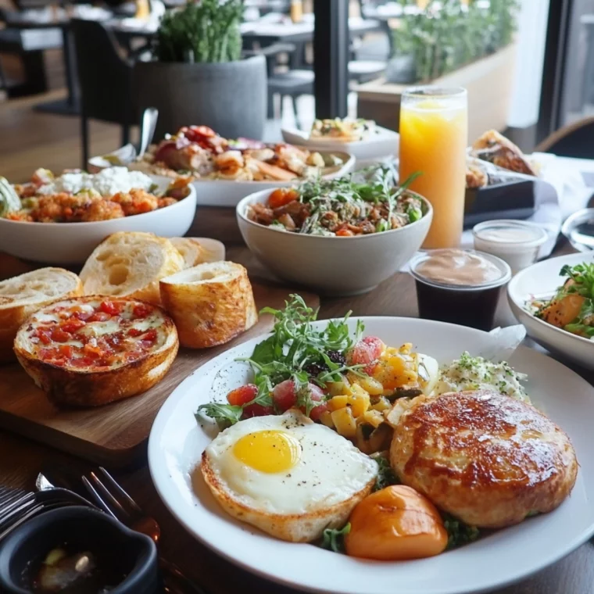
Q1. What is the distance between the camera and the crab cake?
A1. 57.0 centimeters.

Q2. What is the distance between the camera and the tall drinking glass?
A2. 90.3 centimeters.

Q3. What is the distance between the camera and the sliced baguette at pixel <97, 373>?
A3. 66.2 centimeters.

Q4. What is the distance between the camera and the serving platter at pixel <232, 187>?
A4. 97.4 centimeters.

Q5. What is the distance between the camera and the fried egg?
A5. 58.2 centimeters.

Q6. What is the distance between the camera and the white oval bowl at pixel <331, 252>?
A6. 79.2 centimeters.

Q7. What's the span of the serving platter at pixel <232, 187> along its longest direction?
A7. 25.3 centimeters.

